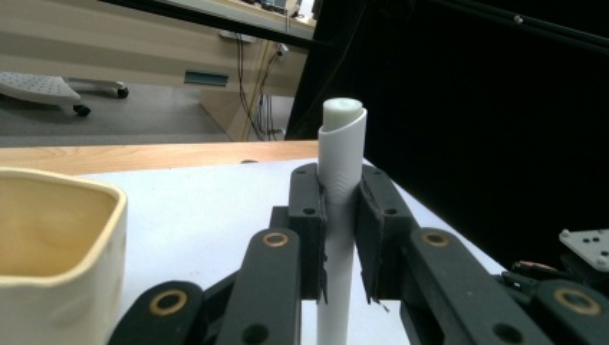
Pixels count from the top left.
The distance from the camera to the stick seen at (341, 216) is 0.10 m.
Along the camera's viewing axis, the point at (28, 245) is 0.21 m out.
From the lens, the point at (227, 120) is about 1.84 m away.
